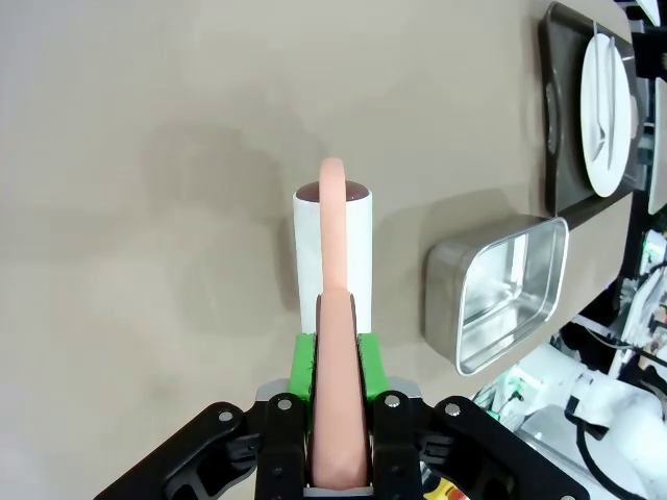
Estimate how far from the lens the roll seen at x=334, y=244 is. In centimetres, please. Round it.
16
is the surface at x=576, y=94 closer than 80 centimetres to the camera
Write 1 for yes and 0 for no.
1
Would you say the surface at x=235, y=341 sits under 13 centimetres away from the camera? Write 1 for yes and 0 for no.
0
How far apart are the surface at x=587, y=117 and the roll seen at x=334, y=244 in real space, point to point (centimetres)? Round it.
44
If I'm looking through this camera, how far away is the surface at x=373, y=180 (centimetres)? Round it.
28
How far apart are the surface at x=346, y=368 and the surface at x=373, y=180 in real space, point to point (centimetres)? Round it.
18
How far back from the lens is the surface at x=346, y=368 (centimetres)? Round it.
12
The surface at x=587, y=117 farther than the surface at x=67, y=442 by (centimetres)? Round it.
19
